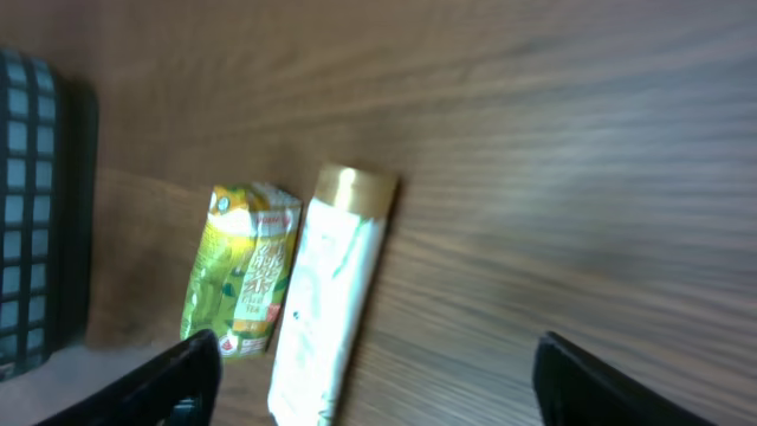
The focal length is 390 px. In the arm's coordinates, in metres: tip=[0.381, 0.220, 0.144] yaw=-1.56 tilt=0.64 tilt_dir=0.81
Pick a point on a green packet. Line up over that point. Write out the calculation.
Green packet: pixel (243, 262)
Going straight down, the gripper lands at: (494, 271)
Error right in the picture ≈ -0.165 m
Error up in the picture ≈ -0.001 m
Picture right, in the arm's axes = (cos(yaw), sin(yaw)) = (cos(-1.56), sin(-1.56)) = (0.011, -1.000)
Picture up, in the arm's axes = (-sin(yaw), cos(yaw)) = (1.000, 0.011)
Move = error right · picture right + error up · picture up = -0.165 · (0.011, -1.000) + (-0.001) · (1.000, 0.011) = (-0.003, 0.165) m
New position = tip + move = (0.381, 0.220) + (-0.003, 0.165) = (0.378, 0.385) m
Length of the move = √((-0.003)² + 0.165²) = 0.165 m
Already lined up (within 0.02 m)? 0.165 ≥ 0.02, so no
